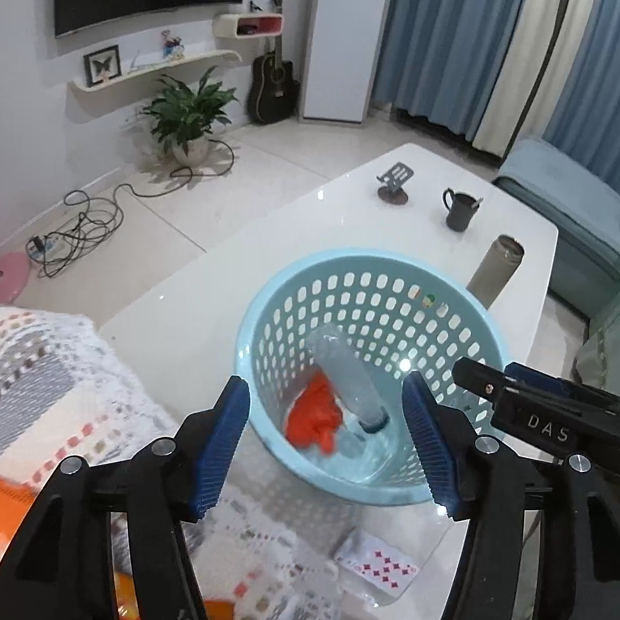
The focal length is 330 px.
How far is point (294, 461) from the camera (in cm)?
22.2
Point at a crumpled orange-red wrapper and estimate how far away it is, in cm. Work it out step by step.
Position in the image: (313, 420)
Endpoints: (293, 404), (343, 419)
Span in the image = sqrt((343 - 293)^2 + (419 - 404)^2) = 52 px
Real span ≈ 7.3 cm
Depth = focal length * real span / span in the image = 330 * 7.3 / 52 = 46.3 cm
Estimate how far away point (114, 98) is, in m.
1.21
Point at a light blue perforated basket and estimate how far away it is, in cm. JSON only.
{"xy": [457, 314], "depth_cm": 37.2}
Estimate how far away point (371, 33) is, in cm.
168.3
